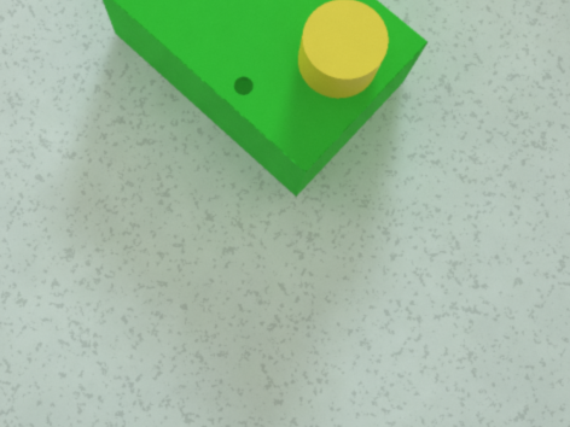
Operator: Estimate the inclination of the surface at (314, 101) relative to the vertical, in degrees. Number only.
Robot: 90
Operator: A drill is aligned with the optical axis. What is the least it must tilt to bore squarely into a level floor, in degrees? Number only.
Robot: 10
